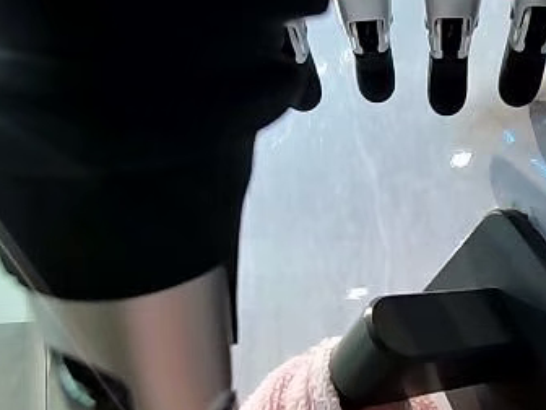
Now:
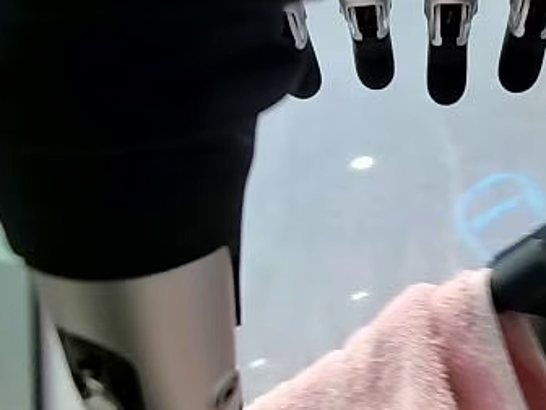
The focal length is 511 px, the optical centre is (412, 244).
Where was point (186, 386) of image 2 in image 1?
on the gripper
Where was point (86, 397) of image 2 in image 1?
on the gripper
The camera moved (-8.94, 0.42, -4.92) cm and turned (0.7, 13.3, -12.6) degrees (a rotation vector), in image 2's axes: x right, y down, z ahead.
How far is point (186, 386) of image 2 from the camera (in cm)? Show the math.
Same point in image 1: it moves with the camera, so can't triangulate
Depth by eye: about 7.7 cm
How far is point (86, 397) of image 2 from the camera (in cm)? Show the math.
Same point in image 1: it moves with the camera, so can't triangulate
Depth by eye: about 7.5 cm
